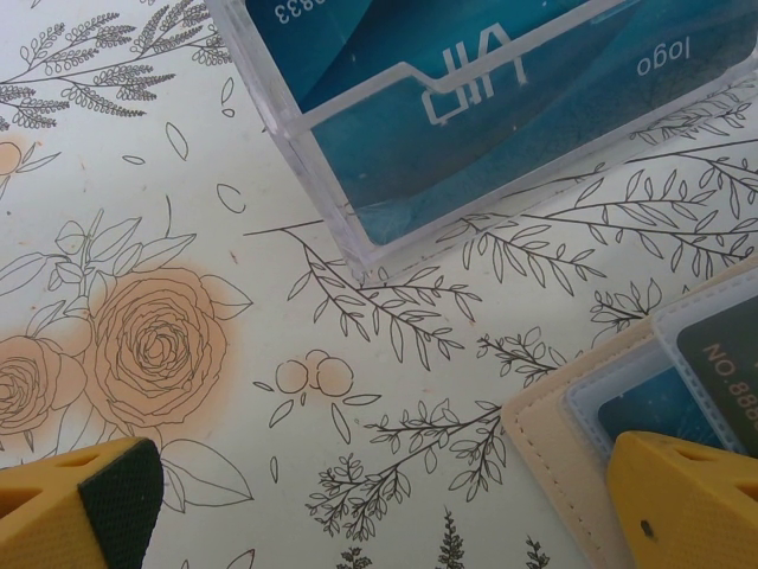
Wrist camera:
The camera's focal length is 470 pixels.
Straight-line distance from the fingertips of the gripper to the card holder at (561, 456): greater than 2 cm?

Yes.

What direction should the gripper shift laterally to get farther from the thin dark credit card at (719, 346)?

left

To bring the thin dark credit card at (719, 346) over to the card holder at (561, 456), does the robot need to move it down or up in the image?

down

